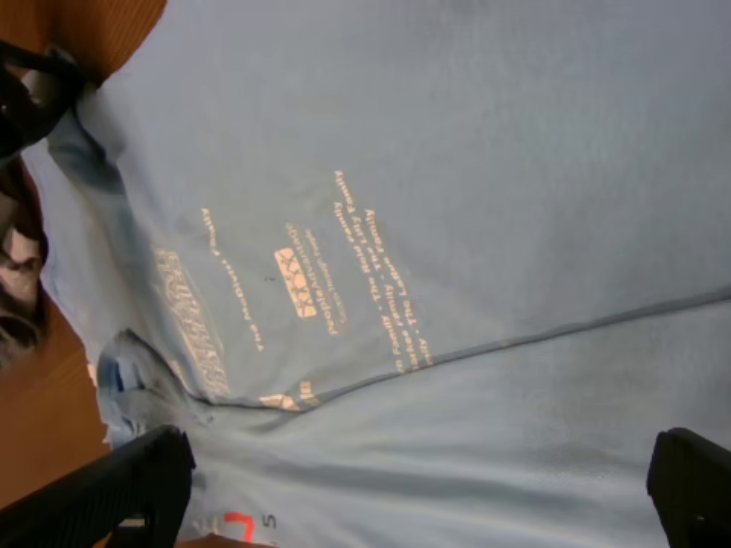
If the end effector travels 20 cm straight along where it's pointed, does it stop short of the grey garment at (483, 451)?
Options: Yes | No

No

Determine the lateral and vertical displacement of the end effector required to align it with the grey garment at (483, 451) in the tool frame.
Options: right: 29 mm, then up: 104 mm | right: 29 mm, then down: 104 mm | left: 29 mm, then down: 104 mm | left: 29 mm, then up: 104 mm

right: 29 mm, then down: 104 mm

